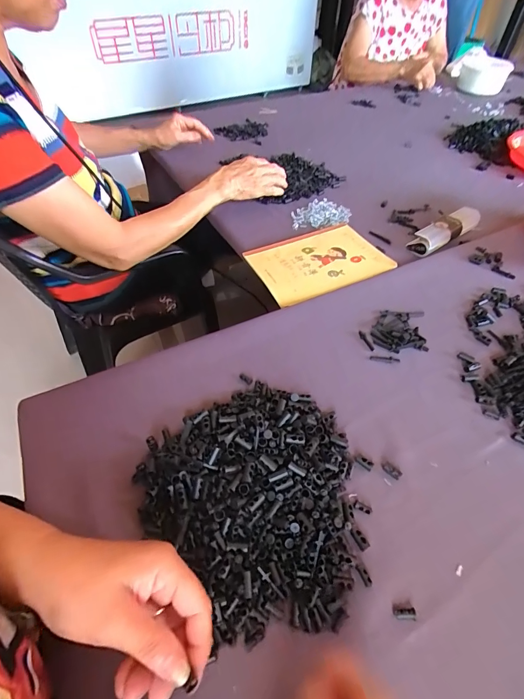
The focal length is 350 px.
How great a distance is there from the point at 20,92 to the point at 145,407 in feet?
1.587

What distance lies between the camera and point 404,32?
4.660 feet

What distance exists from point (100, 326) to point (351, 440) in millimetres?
623

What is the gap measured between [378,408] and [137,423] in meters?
0.267

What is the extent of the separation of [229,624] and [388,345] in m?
0.344

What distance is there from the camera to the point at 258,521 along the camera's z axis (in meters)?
0.305

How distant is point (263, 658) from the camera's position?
0.261 m

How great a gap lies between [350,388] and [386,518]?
146 millimetres

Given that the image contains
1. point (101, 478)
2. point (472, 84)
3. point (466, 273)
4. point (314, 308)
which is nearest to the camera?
point (101, 478)

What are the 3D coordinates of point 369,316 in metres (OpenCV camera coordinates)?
(0.151, -0.047, 0.497)

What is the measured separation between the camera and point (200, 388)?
41.1 centimetres

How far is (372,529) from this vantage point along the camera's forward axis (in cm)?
31.9

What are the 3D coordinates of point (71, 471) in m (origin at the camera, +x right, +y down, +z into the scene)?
(-0.188, 0.120, 0.351)

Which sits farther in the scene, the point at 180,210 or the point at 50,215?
the point at 180,210

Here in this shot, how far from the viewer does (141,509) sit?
1.068ft

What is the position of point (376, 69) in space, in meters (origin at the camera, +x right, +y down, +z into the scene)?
(0.415, -1.018, 1.295)

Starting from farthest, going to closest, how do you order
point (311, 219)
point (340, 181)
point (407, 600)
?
point (340, 181), point (311, 219), point (407, 600)

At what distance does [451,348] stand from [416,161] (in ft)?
2.157

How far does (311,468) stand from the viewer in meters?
0.334

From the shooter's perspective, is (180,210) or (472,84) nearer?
(180,210)

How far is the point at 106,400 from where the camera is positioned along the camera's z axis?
397mm

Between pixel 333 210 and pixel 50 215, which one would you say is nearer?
pixel 50 215

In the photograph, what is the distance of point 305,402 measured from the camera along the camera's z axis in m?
0.397
